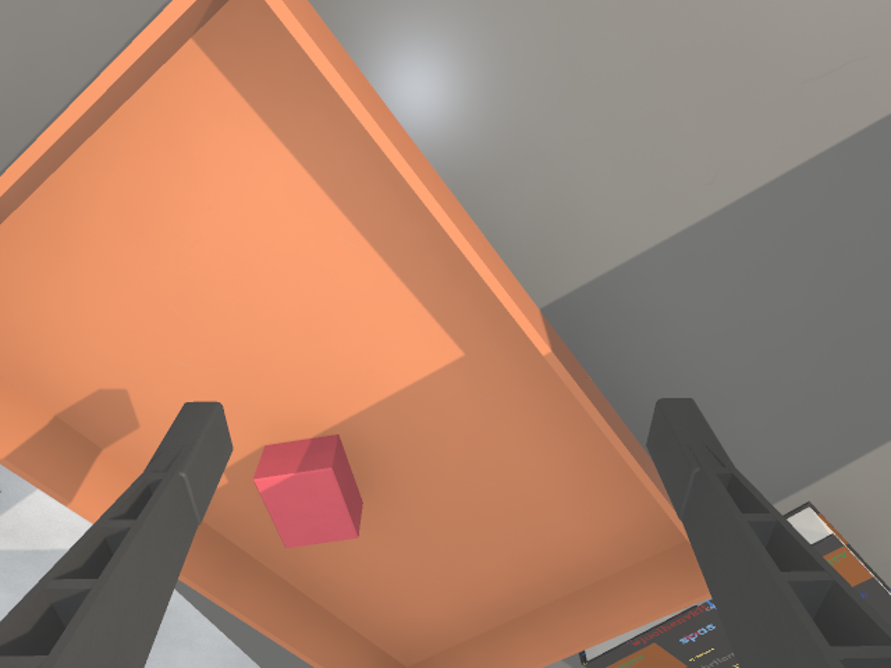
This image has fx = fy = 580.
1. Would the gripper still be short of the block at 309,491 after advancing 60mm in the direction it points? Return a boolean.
False
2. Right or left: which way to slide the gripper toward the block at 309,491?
left
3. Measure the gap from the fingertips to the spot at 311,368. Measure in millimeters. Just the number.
72
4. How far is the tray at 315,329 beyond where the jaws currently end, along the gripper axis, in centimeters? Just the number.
5.3
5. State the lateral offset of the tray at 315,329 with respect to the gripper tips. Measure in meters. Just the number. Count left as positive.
+0.042
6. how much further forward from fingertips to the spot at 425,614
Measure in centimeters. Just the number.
5.3
